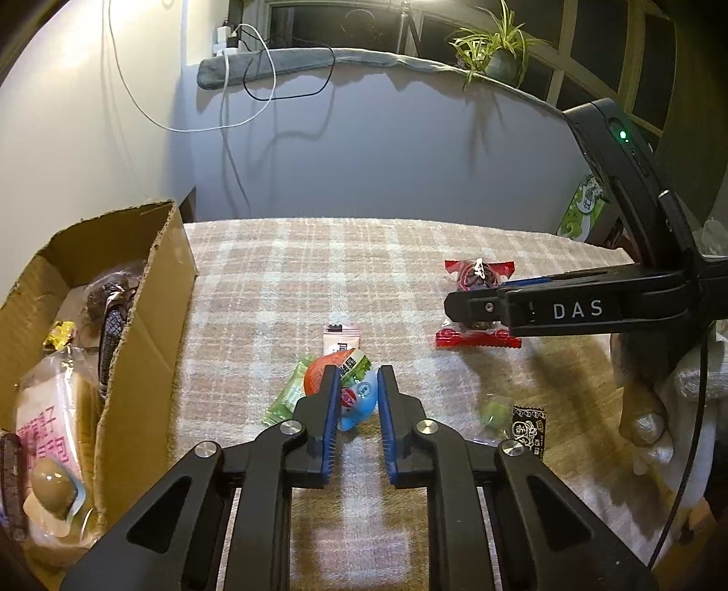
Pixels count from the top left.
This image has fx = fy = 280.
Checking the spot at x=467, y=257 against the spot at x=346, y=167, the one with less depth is the spot at x=467, y=257.
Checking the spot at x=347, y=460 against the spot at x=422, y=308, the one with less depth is the spot at x=347, y=460.
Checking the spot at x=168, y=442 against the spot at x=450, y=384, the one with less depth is the spot at x=168, y=442.
